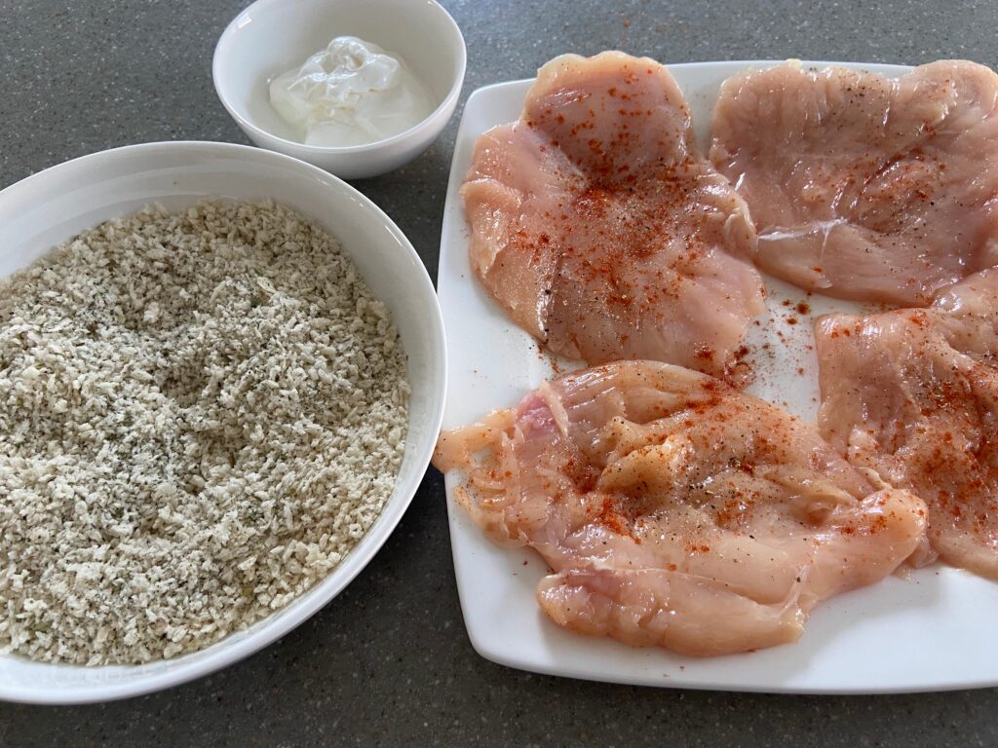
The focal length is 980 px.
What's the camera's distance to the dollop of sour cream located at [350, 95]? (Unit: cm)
45 cm
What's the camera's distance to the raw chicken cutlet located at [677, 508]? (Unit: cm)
38 cm
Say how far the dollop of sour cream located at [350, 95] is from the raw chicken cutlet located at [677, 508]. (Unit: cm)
23 cm
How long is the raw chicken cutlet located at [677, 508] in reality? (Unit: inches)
7 in
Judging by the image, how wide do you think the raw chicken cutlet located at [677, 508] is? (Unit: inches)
4 in
